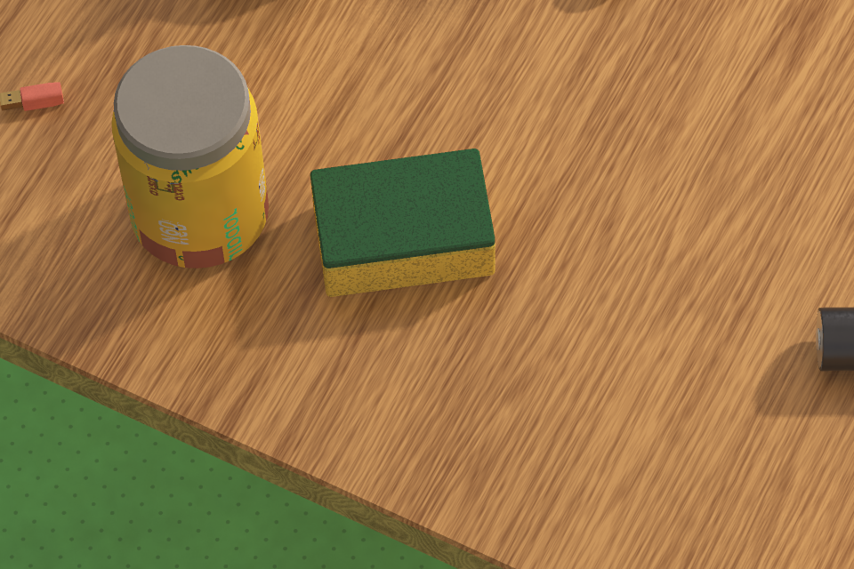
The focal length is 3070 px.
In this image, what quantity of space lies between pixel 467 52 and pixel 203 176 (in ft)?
0.701

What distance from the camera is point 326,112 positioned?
5.541 feet

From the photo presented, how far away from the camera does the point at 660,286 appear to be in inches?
64.16

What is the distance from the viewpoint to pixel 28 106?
1.688 meters

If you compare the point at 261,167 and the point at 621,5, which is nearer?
the point at 261,167

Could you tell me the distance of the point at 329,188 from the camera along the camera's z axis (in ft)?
5.318

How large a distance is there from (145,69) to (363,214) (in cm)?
13.9

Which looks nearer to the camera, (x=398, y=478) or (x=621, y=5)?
(x=398, y=478)

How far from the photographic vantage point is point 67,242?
165.1 centimetres

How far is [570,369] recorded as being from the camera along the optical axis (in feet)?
5.270

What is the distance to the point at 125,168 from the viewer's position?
1.577 metres

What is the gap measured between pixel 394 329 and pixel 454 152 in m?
0.099

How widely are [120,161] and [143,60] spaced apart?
54mm

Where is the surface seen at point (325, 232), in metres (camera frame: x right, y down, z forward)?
(-0.053, -0.027, 1.608)

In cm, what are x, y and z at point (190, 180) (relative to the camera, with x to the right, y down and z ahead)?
(-12.0, -5.3, 155.9)

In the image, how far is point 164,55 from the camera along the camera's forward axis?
157.4cm
